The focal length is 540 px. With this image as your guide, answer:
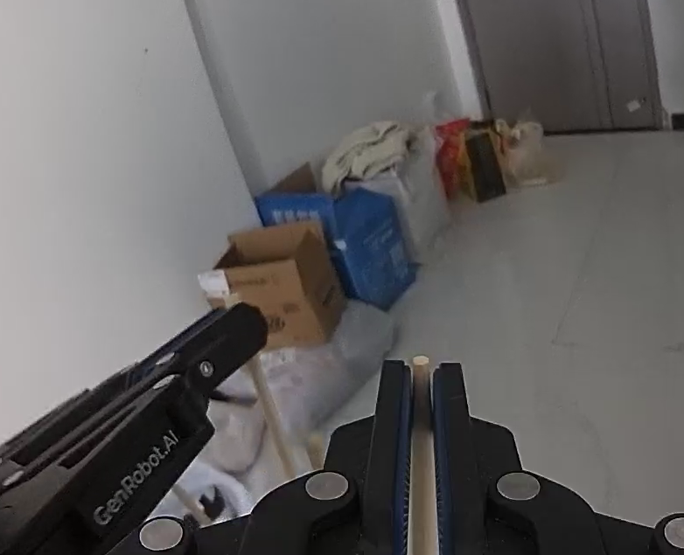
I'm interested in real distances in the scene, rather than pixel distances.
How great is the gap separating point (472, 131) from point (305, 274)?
3.227 ft

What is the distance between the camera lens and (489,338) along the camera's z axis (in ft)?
4.015

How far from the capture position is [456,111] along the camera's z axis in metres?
2.359

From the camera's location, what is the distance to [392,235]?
143.5 cm

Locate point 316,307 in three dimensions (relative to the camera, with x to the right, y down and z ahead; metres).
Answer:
(-0.056, 0.064, 1.163)

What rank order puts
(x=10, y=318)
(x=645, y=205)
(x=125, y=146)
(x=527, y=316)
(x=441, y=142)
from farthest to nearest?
(x=441, y=142) → (x=645, y=205) → (x=527, y=316) → (x=125, y=146) → (x=10, y=318)

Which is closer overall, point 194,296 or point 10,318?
point 10,318

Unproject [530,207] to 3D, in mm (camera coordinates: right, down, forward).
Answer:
(626, -231, 1713)

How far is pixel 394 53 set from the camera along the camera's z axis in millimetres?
1921

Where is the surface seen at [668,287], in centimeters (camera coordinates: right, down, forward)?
(78.1, 3.7, 113.0)

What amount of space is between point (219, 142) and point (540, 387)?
0.937 m

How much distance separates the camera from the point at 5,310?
89.5 centimetres

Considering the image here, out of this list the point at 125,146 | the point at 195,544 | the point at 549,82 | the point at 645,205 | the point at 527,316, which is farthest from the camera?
the point at 549,82

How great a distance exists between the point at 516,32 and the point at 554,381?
1729 millimetres

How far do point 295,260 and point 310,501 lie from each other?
40.66 inches

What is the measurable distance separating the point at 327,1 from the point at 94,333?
123.6cm

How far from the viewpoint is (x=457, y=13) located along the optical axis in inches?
85.84

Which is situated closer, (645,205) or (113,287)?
(113,287)

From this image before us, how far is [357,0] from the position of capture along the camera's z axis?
1722 millimetres

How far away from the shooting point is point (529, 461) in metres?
0.892

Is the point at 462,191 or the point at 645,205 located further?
the point at 462,191

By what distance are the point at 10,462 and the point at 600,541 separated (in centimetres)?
16.8

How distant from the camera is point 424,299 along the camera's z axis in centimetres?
145.3
